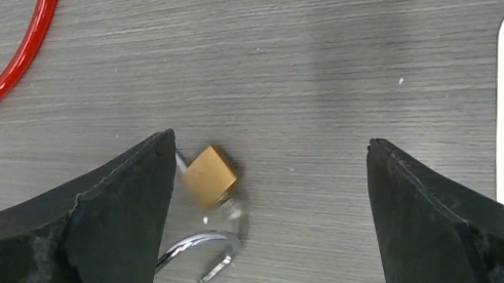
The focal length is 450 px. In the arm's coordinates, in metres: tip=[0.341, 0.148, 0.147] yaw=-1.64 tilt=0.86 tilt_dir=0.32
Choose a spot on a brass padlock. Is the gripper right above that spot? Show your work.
Brass padlock: pixel (210, 174)
Going straight down, the gripper lands at: (359, 100)
Gap right in the picture: about -0.100 m
Gap up in the picture: about -0.055 m
Picture right, in the arm's axes = (cos(yaw), sin(yaw)) = (cos(-1.64), sin(-1.64)) = (-0.069, -0.998)
Picture up, in the arm's axes = (-sin(yaw), cos(yaw)) = (0.998, -0.069)
Move = gap right * picture right + gap up * picture up = -0.100 * (-0.069, -0.998) + (-0.055) * (0.998, -0.069) = (-0.048, 0.104) m
Target = tip + move = (0.341, 0.148) + (-0.048, 0.104) = (0.293, 0.252) m
Length of the move = sqrt((-0.048)^2 + 0.104^2) = 0.115 m
Lined up (within 0.02 m)? 0.115 >= 0.02, so no
